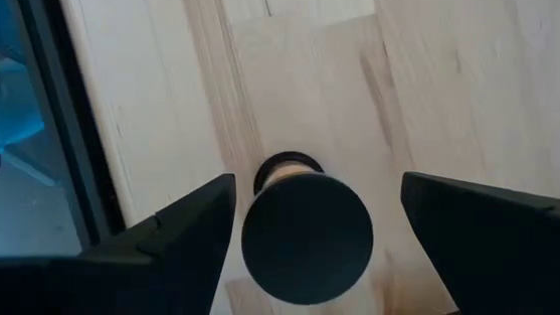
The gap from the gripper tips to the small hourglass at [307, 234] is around 1.7 centimetres.
